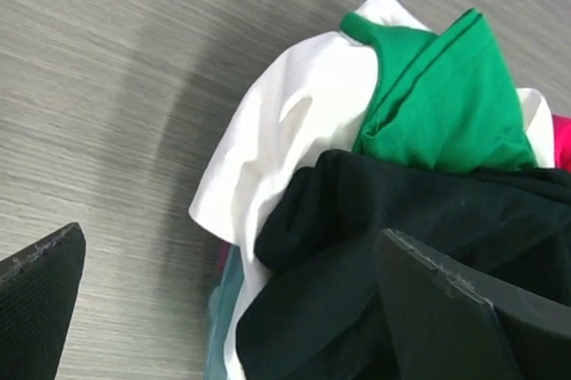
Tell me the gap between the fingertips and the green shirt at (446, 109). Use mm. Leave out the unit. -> 172
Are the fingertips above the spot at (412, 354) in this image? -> yes
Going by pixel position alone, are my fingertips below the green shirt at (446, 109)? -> yes
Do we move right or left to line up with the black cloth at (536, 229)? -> right
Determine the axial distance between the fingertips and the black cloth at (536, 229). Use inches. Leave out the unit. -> 2.2
